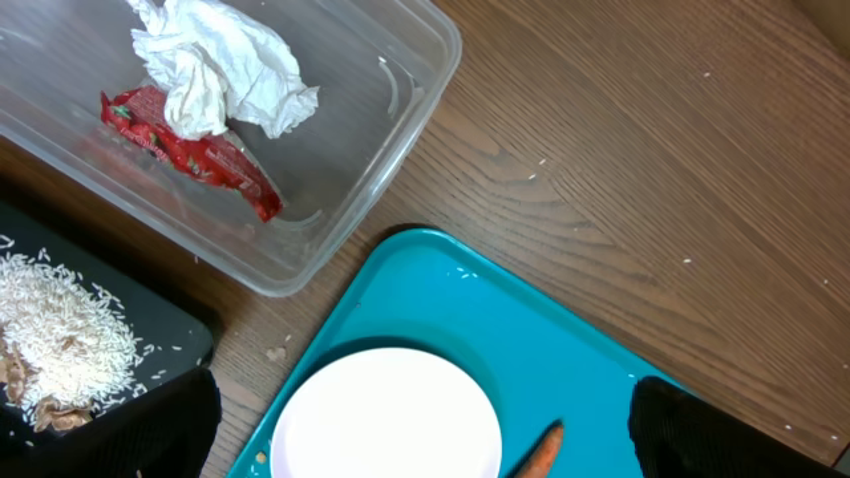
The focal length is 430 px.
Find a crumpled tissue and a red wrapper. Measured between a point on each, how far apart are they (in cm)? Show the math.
Crumpled tissue: at (219, 67), depth ≈ 27.9 cm
Red wrapper: at (201, 159), depth ≈ 29.2 cm
Offset in the image plane ≈ 6.1 cm
Depth offset = 29.2 - 27.9 = 1.3 cm
Straight-line distance = √(offset in the image plane² + depth offset²) = √(6.1² + 1.3²) = 6.2 cm
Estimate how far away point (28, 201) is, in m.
0.317
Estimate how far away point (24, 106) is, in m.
0.305
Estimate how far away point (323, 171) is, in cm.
33.5
